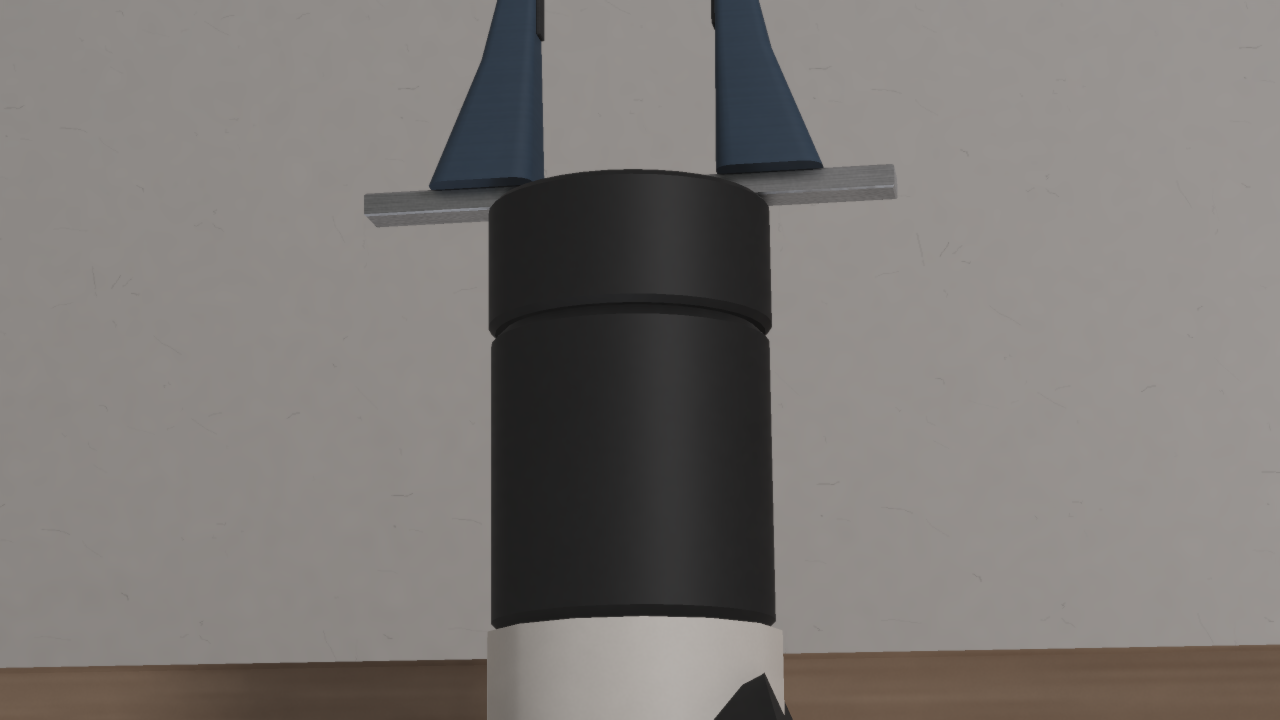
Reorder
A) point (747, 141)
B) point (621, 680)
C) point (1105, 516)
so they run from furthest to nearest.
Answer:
1. point (1105, 516)
2. point (747, 141)
3. point (621, 680)

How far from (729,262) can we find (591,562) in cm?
8.1

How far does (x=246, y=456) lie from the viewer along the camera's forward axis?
1.547 meters

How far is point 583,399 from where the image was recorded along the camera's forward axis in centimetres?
62.5

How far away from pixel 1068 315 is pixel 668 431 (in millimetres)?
904

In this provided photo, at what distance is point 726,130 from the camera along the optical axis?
65.9cm

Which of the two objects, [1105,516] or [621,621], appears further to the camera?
[1105,516]

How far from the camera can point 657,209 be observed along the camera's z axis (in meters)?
0.634

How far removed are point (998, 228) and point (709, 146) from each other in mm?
174

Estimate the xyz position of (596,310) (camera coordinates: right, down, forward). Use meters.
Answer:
(-0.010, -0.012, 0.631)

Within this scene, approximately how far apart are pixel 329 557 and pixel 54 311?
0.229 m

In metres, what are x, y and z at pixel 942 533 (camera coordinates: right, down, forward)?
(0.168, 0.097, 1.479)

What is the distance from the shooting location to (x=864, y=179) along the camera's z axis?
2.151ft

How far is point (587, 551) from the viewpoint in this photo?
61.7cm

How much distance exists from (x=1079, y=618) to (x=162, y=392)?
0.546 meters

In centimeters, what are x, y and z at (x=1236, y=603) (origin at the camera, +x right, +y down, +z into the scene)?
(32.5, 13.3, 144.8)

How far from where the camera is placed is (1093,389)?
148.4 centimetres

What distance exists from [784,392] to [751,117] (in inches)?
33.70

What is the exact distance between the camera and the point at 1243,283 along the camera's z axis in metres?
1.485

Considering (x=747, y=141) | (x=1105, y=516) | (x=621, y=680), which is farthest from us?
(x=1105, y=516)

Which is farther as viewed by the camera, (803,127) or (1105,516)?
(1105,516)

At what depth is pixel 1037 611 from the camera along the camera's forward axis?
1463 millimetres
